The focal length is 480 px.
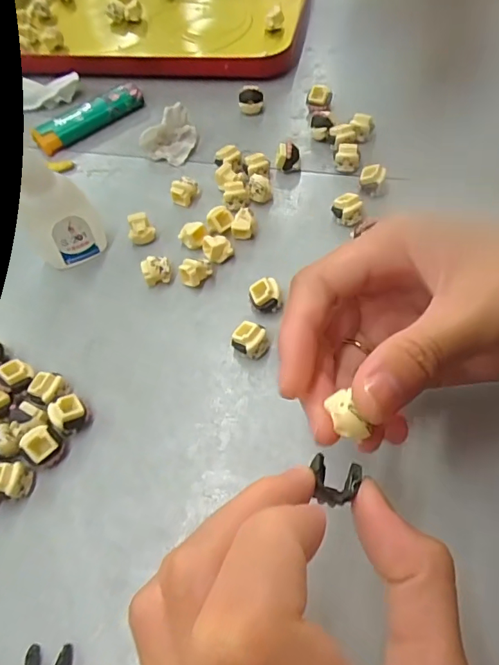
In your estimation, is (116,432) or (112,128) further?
(112,128)

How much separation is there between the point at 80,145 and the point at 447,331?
28.0cm

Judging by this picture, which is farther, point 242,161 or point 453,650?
point 242,161

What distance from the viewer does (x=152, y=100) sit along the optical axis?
13.72 inches

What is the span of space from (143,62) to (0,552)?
12.74 inches

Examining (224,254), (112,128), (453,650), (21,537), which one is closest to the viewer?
(453,650)

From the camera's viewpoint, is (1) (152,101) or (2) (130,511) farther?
(1) (152,101)

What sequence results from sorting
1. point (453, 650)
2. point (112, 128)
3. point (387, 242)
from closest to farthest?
point (453, 650) < point (387, 242) < point (112, 128)

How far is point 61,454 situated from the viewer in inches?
8.36

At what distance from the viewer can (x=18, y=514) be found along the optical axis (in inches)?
7.99

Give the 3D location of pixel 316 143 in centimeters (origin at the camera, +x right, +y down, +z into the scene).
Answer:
(4.2, -12.1, 30.6)

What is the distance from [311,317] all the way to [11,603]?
0.526 ft

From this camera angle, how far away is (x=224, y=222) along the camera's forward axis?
0.876 feet

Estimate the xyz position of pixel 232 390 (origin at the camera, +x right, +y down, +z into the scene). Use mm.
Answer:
(-8, 27, 224)

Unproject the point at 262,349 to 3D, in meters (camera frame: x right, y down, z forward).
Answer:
(0.006, 0.008, 0.229)

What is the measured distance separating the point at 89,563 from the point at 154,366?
0.289 ft

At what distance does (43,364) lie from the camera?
24.1 centimetres

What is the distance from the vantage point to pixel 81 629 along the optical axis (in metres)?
0.180

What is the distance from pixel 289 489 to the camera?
0.125m

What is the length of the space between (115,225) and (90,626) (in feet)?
0.665

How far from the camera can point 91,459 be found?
0.212 metres

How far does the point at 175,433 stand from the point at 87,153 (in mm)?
210

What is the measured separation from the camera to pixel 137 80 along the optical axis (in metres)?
0.361
